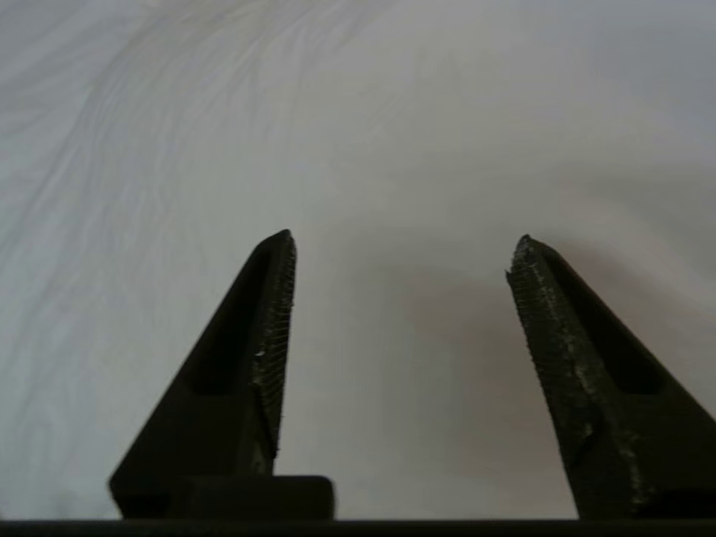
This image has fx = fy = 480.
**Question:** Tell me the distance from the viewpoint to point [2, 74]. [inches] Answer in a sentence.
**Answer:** Point [2, 74] is at a depth of 22.3 in.

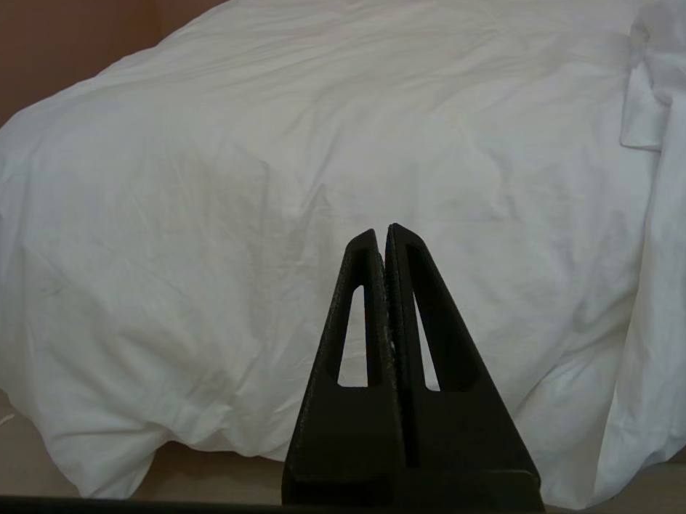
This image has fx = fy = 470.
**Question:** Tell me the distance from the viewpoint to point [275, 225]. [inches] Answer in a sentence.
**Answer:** Point [275, 225] is at a depth of 18.8 in.

